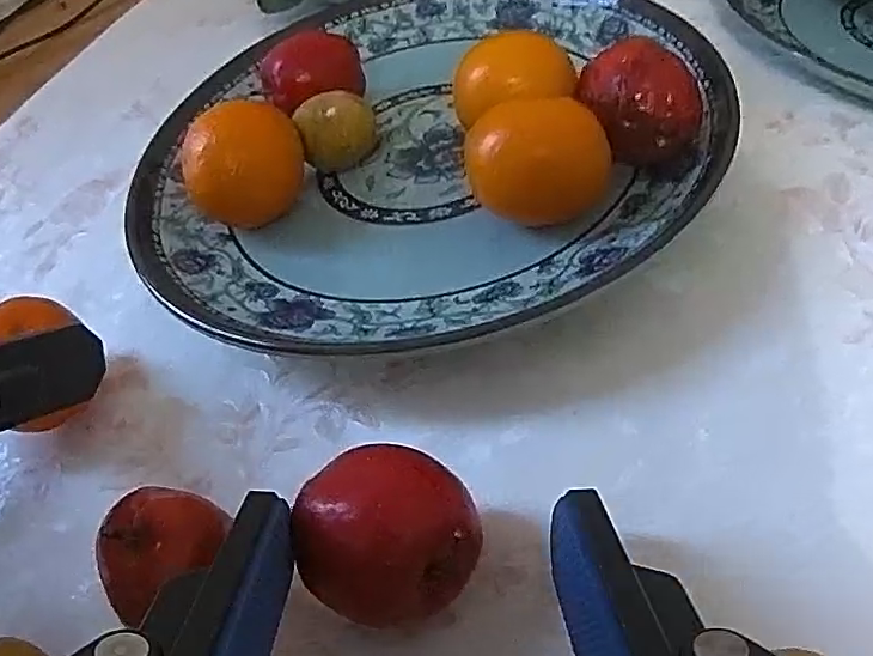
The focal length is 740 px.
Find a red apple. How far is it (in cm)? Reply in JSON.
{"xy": [388, 534], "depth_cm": 10.9}
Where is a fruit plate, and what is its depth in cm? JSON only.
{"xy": [388, 259], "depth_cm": 18.4}
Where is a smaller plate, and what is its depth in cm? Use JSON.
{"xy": [846, 37], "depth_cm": 21.3}
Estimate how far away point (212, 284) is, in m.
0.184
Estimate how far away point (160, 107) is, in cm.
28.3
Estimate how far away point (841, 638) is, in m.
0.105
